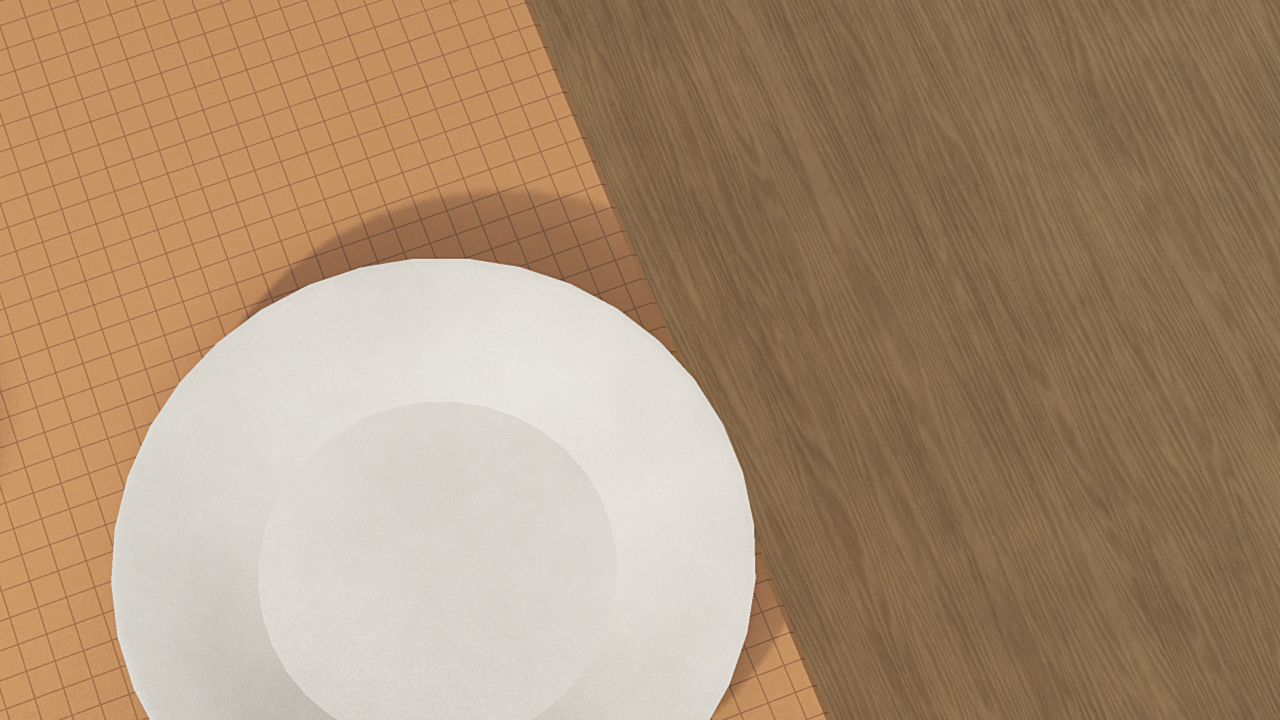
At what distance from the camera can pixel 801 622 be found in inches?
57.11

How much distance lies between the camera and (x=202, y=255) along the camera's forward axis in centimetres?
85.0

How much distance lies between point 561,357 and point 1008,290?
0.745 metres

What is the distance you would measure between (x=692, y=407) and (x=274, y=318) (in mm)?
138

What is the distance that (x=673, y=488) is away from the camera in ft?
2.656

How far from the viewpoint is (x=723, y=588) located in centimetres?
79.2

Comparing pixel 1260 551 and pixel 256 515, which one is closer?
pixel 256 515

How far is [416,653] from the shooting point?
0.799 metres

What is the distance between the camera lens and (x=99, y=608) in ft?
2.645

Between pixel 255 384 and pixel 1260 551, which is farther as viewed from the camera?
pixel 1260 551

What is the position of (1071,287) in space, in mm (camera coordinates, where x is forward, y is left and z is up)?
(1527, -260, 44)

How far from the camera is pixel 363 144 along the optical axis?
2.840 ft

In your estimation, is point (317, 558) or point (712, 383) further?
point (712, 383)

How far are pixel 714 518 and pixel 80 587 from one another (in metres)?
0.203

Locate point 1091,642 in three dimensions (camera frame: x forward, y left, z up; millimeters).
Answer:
(1449, -258, -161)

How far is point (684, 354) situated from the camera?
1508mm

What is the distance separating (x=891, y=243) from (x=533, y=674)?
2.561 ft
